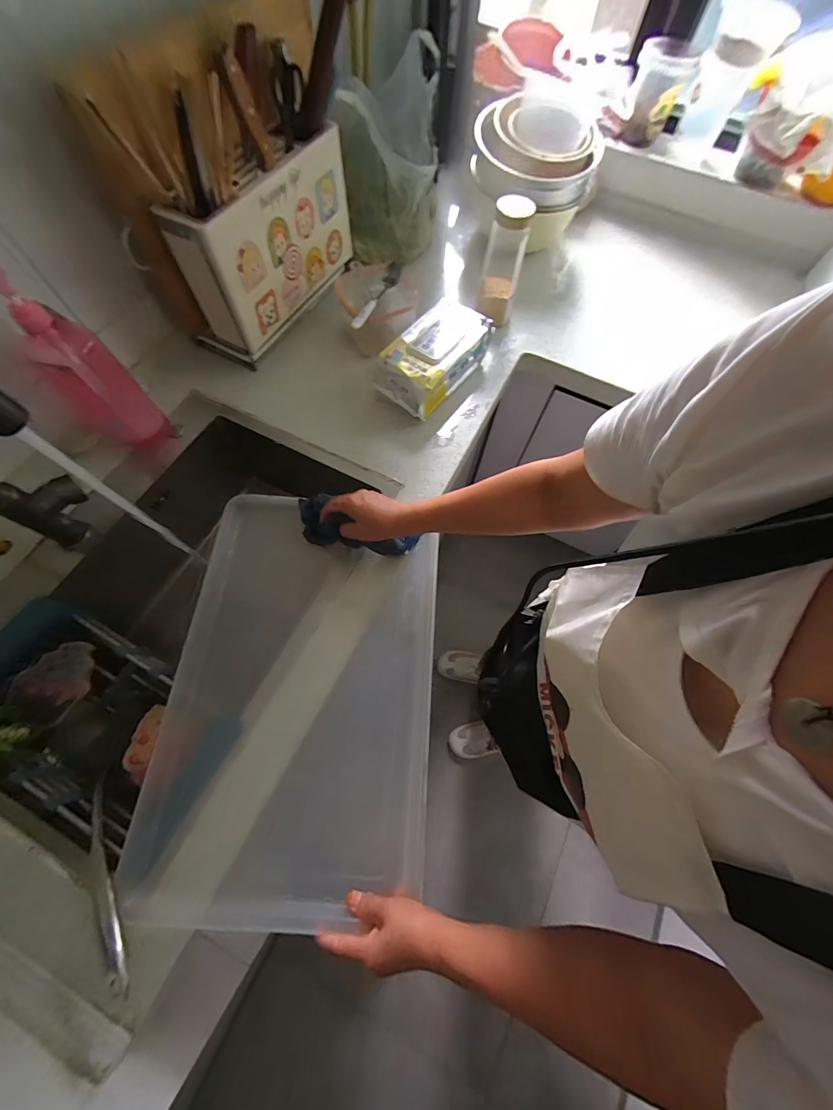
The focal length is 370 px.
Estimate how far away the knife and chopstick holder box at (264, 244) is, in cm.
67.9
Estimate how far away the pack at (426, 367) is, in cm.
70.6
